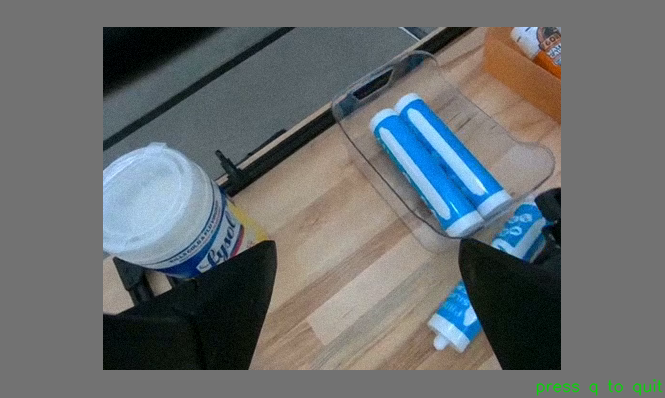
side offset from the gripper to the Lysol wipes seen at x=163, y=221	left by 16.0 cm
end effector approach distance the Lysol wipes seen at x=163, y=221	13.8 cm
